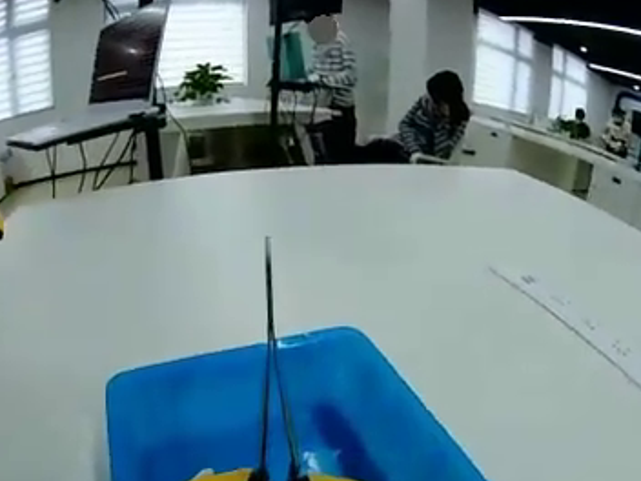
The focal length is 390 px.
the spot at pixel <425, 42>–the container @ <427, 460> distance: 4.27 m
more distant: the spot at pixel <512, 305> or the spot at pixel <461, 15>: the spot at pixel <461, 15>
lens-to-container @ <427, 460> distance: 0.13 m
